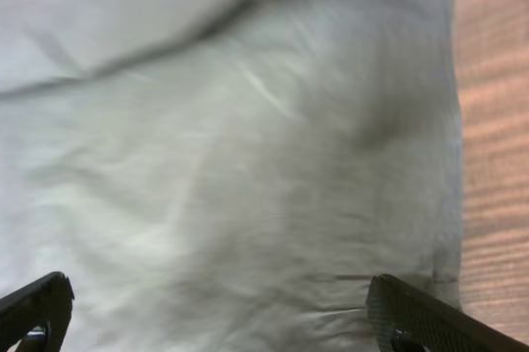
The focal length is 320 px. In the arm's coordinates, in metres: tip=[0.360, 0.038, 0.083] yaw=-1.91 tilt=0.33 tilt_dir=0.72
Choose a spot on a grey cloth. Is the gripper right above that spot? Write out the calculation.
Grey cloth: at (218, 174)
Where the gripper would land: (267, 193)
Error right in the picture: about -0.030 m
Error up in the picture: about 0.010 m
Picture right, in the arm's axes = (cos(yaw), sin(yaw)) = (cos(-1.91), sin(-1.91)) = (-0.333, -0.943)
Picture up, in the arm's axes = (-sin(yaw), cos(yaw)) = (0.943, -0.333)
Move = error right * picture right + error up * picture up = -0.030 * (-0.333, -0.943) + 0.010 * (0.943, -0.333) = (0.019, 0.025) m
New position = tip + move = (0.360, 0.038) + (0.019, 0.025) = (0.379, 0.063) m
Length of the move = sqrt(0.019^2 + 0.025^2) = 0.031 m
Lined up (within 0.02 m)? 0.031 >= 0.02, so no
